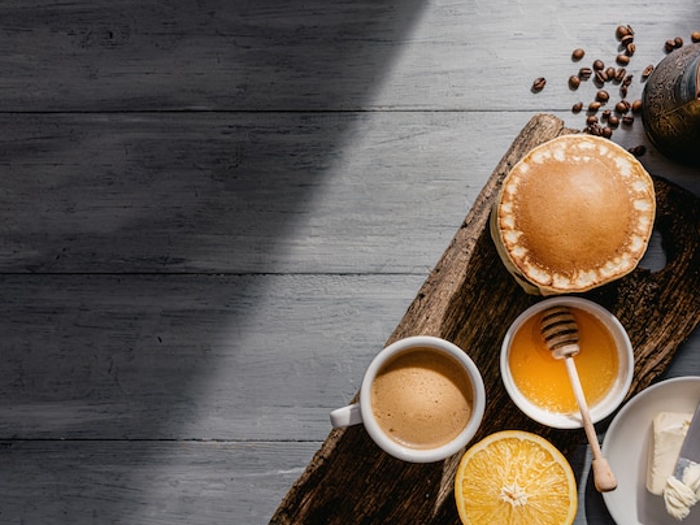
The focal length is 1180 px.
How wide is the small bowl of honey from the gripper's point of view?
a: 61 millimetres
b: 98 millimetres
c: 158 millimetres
b
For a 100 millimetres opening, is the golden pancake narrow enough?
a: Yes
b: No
b
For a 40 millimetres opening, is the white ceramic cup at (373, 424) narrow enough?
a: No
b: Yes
a
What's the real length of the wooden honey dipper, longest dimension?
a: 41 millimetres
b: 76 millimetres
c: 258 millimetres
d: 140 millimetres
d
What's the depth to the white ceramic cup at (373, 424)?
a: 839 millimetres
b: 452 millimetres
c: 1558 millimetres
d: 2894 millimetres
a
